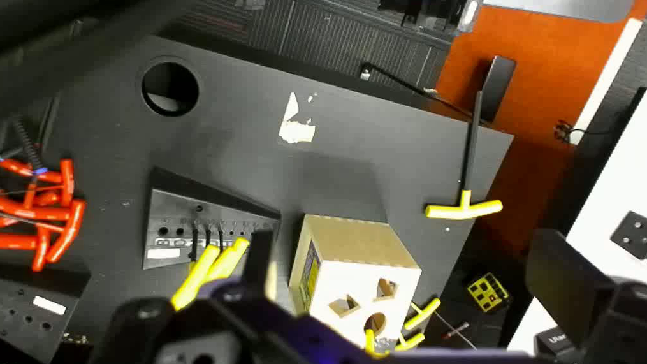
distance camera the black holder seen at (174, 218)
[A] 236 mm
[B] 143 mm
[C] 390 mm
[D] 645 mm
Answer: D
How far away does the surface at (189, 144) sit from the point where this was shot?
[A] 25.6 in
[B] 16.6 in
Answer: A
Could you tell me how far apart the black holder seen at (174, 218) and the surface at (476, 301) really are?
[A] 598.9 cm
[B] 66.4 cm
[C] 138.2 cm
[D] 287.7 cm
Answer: C
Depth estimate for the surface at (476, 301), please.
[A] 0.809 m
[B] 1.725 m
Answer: B
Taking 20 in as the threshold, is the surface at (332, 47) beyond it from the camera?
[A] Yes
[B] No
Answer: A
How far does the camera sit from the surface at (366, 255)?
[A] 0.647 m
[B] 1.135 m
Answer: A
